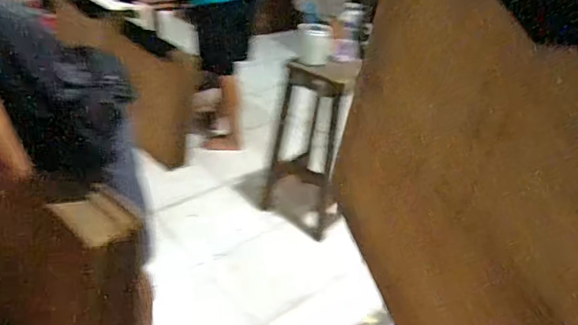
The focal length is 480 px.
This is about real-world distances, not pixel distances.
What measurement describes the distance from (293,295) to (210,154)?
105.3cm

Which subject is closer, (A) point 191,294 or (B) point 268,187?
(A) point 191,294

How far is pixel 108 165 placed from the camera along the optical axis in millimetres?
1044

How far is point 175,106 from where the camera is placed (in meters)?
2.56

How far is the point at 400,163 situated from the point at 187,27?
2096 mm

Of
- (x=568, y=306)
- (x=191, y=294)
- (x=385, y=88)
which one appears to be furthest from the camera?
(x=191, y=294)

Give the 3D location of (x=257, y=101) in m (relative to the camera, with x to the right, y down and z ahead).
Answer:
(-0.168, -0.329, 2.571)

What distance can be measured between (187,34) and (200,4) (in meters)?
0.18

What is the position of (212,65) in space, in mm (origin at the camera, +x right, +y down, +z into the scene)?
(-403, -511, 2530)

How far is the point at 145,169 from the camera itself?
2.47m

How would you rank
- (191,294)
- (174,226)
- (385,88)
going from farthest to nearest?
(174,226) → (191,294) → (385,88)

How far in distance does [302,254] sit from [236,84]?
1.08m

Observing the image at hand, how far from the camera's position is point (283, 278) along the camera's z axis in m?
1.84

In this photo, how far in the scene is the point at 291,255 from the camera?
1893 millimetres

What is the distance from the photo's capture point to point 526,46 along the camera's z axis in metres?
0.41

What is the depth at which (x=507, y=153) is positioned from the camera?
1.451ft

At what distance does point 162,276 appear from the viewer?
5.599ft

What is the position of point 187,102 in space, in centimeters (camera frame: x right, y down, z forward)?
(-54.4, -32.4, 256.6)

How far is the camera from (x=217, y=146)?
2607 millimetres

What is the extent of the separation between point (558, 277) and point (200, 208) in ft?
6.74

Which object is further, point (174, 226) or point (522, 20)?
point (174, 226)

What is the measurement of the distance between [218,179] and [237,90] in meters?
0.49

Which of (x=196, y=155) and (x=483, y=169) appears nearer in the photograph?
(x=483, y=169)
